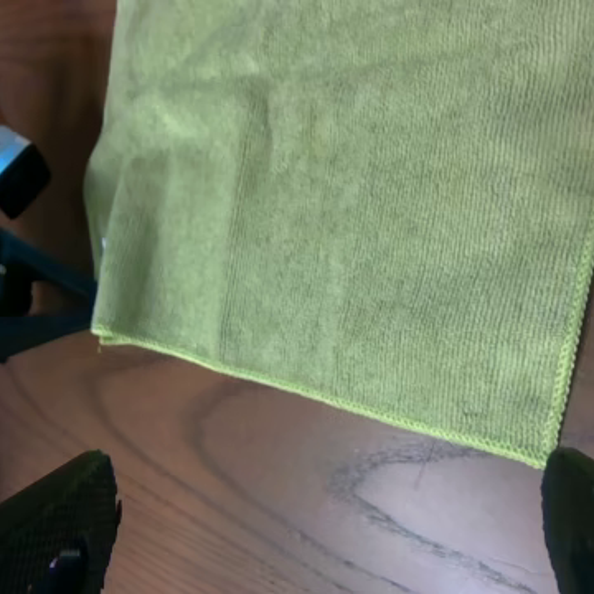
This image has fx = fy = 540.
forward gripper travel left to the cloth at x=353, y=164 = 6.5 inches.
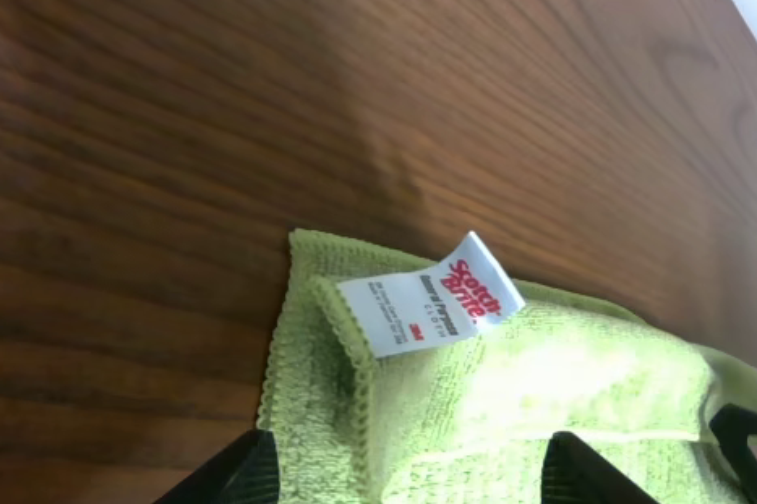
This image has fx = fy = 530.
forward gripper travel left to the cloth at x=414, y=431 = 1.2 inches.
